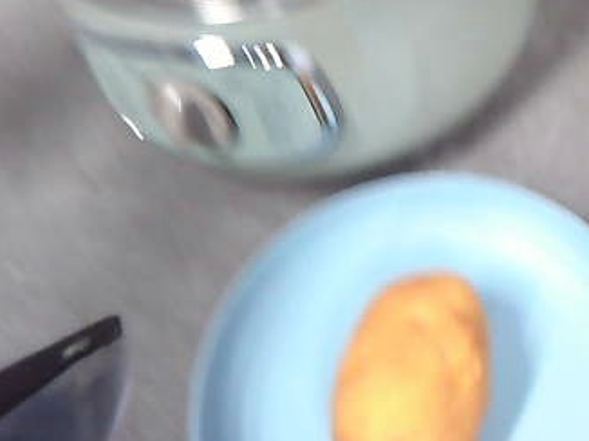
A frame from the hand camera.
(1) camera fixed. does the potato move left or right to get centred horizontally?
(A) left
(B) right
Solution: A
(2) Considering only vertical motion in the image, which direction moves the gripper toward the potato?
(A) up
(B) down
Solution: B
